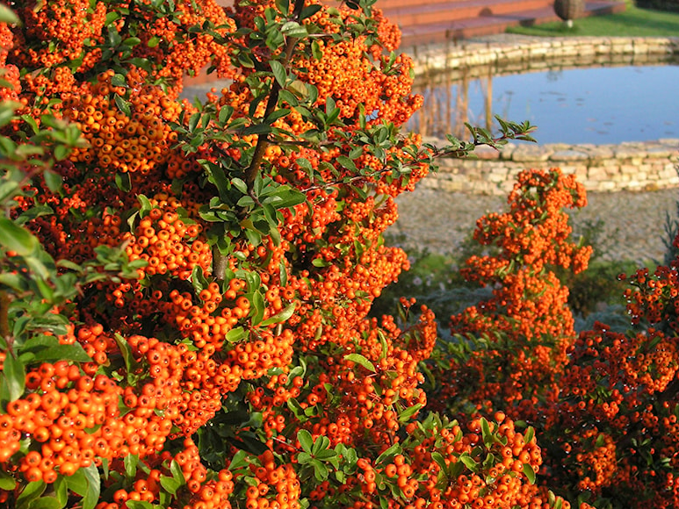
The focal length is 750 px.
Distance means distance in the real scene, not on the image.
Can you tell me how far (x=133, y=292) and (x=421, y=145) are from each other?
3.56 feet

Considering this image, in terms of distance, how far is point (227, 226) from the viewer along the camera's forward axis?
5.81 ft

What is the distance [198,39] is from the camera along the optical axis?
109 inches

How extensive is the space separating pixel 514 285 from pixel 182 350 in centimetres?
225

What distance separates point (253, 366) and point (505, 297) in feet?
7.22

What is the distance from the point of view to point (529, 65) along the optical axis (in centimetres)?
1526

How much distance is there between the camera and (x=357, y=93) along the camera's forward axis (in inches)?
94.7

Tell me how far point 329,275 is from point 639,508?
142 cm

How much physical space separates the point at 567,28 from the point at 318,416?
1703 cm

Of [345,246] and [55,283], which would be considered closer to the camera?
[55,283]

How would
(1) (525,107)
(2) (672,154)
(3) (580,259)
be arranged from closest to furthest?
(3) (580,259) → (2) (672,154) → (1) (525,107)

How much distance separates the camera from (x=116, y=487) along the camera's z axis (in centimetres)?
156

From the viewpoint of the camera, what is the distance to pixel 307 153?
2180 millimetres

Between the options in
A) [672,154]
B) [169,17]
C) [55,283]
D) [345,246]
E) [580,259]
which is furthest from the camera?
[672,154]

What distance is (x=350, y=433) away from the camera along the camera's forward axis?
2.01 m

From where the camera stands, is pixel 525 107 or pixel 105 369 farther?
pixel 525 107

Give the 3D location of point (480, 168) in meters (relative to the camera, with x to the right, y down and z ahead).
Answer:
(1.57, -0.96, 8.25)

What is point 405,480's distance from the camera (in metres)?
1.73

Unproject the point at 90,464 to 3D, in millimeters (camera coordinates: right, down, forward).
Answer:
(-435, 367, 1320)

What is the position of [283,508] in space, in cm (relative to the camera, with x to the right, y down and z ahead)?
(-12, 56, 165)

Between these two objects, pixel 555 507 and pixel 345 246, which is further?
pixel 345 246

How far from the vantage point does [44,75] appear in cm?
263

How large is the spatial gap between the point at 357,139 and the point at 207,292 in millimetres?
703
